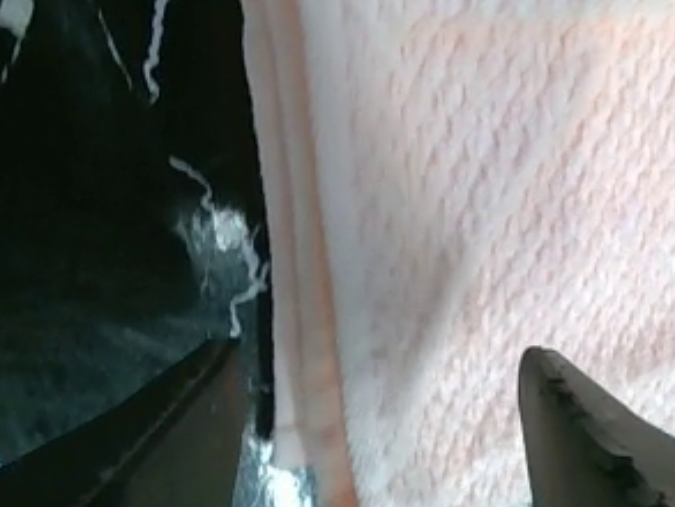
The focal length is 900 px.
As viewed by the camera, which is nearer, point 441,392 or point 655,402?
point 441,392

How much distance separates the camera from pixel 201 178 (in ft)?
0.496

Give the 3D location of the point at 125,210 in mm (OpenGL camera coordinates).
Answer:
(-34, 7, -149)

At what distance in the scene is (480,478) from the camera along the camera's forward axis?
0.179 metres

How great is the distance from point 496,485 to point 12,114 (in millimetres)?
115

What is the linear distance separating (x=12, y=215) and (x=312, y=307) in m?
0.050

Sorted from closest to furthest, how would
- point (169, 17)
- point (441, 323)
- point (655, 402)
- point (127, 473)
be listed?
point (127, 473)
point (169, 17)
point (441, 323)
point (655, 402)

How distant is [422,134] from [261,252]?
0.039 metres

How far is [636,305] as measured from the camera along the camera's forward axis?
177mm

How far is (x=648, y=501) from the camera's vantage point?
0.081m

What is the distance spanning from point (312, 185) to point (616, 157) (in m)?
0.057

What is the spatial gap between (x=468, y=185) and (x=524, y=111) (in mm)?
15

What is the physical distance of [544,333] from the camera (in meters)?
0.170

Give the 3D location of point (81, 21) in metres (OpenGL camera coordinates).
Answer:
(-0.037, 0.034, -0.133)

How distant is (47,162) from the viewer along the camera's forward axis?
0.141 m

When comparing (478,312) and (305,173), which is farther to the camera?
(478,312)

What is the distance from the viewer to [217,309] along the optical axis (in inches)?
6.47

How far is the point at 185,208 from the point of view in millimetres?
153

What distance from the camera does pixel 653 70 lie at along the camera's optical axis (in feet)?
0.500

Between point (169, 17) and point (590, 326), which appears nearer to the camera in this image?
point (169, 17)

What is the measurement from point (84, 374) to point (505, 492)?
0.087m

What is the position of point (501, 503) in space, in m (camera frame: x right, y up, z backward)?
(0.034, -0.052, -0.186)

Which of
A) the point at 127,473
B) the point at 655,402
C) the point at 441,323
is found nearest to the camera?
the point at 127,473
